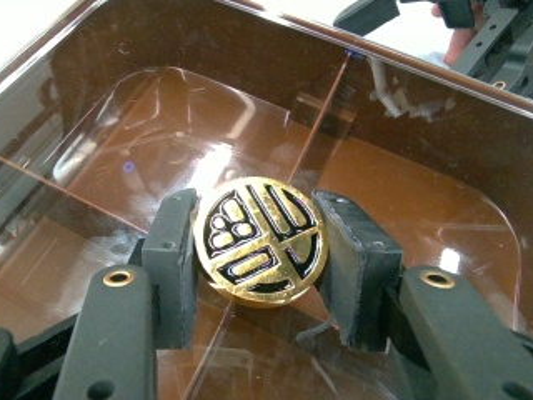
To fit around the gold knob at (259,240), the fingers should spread 0.034 m.
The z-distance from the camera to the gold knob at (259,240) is 0.089 m.
